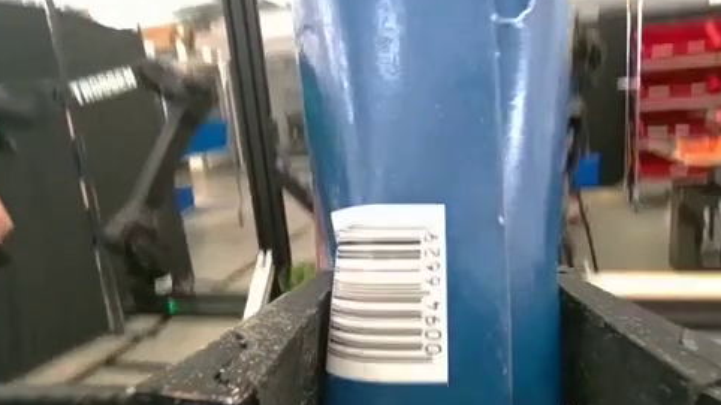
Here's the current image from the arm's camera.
Would point column 549, row 317 be farther from the viewpoint than point column 711, row 250?
no
Relative to the camera, is point column 17, row 308 nearer than point column 442, row 162?
no
Tell me the distance between the camera and point column 335, row 85. In m, please.
0.09 m
How far is point column 685, row 79 from where the picture was taken? In m, please.
3.37 m
